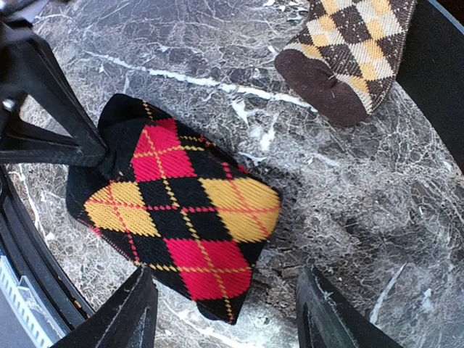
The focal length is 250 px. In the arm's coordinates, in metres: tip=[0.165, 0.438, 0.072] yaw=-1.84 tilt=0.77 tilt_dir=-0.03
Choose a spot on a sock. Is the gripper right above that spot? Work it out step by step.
Sock: pixel (341, 63)
Going straight down, the gripper lands at: (239, 287)
Gap right in the picture ~ 0.075 m
Gap up in the picture ~ 0.138 m
Picture right, in the arm's axes = (cos(yaw), sin(yaw)) = (cos(-1.84), sin(-1.84)) = (-0.266, -0.964)
Picture up, in the arm's axes = (-sin(yaw), cos(yaw)) = (0.964, -0.266)
Move = gap right * picture right + gap up * picture up = 0.075 * (-0.266, -0.964) + 0.138 * (0.964, -0.266) = (0.113, -0.109) m
Target = tip + move = (0.165, 0.438) + (0.113, -0.109) = (0.278, 0.329) m
Length of the move = sqrt(0.113**2 + (-0.109)**2) = 0.157 m
Lined up (within 0.02 m)? 0.157 >= 0.02, so no
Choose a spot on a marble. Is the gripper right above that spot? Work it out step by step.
Marble: pixel (373, 190)
Going straight down, the gripper lands at: (239, 287)
Gap right in the picture ~ 0.084 m
Gap up in the picture ~ 0.052 m
Picture right, in the arm's axes = (cos(yaw), sin(yaw)) = (cos(-1.84), sin(-1.84)) = (-0.266, -0.964)
Picture up, in the arm's axes = (-sin(yaw), cos(yaw)) = (0.964, -0.266)
Move = gap right * picture right + gap up * picture up = 0.084 * (-0.266, -0.964) + 0.052 * (0.964, -0.266) = (0.028, -0.095) m
Target = tip + move = (0.165, 0.438) + (0.028, -0.095) = (0.193, 0.343) m
Length of the move = sqrt(0.028**2 + (-0.095)**2) = 0.099 m
Lined up (within 0.02 m)? 0.099 >= 0.02, so no
